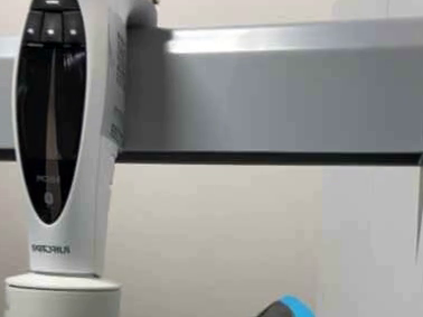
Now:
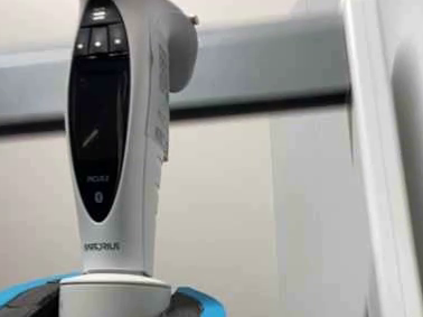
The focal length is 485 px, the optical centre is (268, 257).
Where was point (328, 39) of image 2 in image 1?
[405, 62]
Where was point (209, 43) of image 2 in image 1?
[225, 52]
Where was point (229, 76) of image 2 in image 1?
[248, 109]
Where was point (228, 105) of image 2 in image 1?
[243, 153]
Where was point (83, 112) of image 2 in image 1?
moved
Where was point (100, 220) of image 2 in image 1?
moved
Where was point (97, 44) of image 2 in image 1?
moved
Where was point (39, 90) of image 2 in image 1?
out of view
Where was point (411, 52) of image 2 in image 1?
out of view
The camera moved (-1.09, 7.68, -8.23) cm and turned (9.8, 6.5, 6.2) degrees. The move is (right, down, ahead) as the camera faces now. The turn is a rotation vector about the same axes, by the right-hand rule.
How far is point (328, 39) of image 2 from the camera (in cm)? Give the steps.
Same point in image 1: (405, 62)
Lens distortion: small
Without the rotation = (405, 62) rotated by (-9.8, -6.5, -6.2) degrees = (326, 147)
Disparity in y = 147 - 39 = 108 px
Pixels from centre = 147 - 257 = -110 px
Depth = (focal length × move down - pixels from centre × move ahead) / disparity = (485 × 7.68 - (-110) × (-8.23)) / 108 = (3724.8 - 905.3) / 108 = 2819.5 / 108 = 26.1 cm
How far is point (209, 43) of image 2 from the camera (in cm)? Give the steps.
Same point in image 1: (225, 52)
Lens distortion: small
Without the rotation = (225, 52) rotated by (-9.8, -6.5, -6.2) degrees = (156, 150)
Disparity in y = 150 - 43 = 107 px
Pixels from centre = 150 - 257 = -107 px
Depth = (focal length × move down - pixels from centre × move ahead) / disparity = (485 × 7.68 - (-107) × (-8.23)) / 107 = (3724.8 - 880.61) / 107 = 2844.19 / 107 = 26.6 cm
